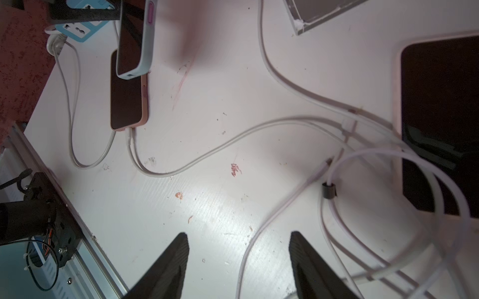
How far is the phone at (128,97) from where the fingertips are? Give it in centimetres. From the fingertips, the distance to the phone at (128,97) comes to 29.9cm.
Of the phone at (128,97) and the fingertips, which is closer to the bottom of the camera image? The fingertips are closer to the bottom edge than the phone at (128,97).
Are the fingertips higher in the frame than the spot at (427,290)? Yes.
